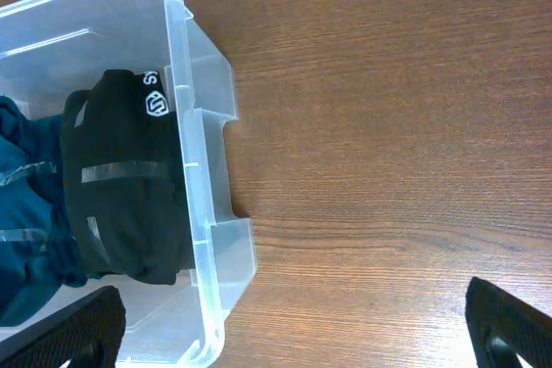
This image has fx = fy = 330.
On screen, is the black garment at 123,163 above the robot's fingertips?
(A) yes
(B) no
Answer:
A
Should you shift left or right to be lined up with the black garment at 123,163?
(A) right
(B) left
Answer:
B
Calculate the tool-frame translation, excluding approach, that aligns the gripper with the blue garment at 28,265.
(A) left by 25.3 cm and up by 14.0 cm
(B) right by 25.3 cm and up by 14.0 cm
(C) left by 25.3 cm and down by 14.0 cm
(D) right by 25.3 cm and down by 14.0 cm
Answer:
C
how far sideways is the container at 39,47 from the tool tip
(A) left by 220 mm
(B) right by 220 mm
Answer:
A
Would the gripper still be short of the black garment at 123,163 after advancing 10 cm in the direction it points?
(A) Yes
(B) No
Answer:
A
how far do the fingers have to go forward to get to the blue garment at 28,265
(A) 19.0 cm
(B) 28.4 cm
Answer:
A
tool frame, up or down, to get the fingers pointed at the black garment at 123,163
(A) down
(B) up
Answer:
A
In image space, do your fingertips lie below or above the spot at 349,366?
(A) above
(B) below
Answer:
A
